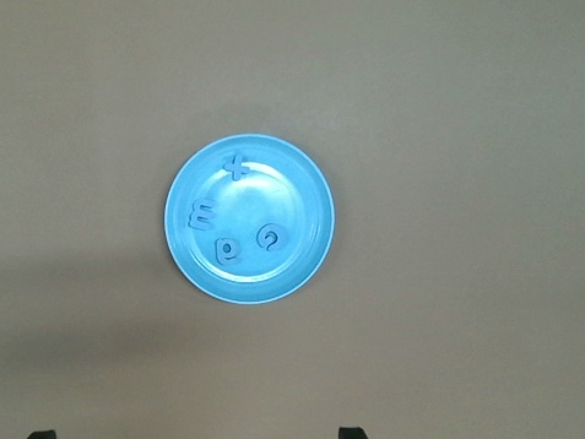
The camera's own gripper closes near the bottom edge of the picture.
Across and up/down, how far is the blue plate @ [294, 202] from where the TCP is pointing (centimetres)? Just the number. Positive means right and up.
(9.2, 8.5)
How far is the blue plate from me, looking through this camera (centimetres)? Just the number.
56.6
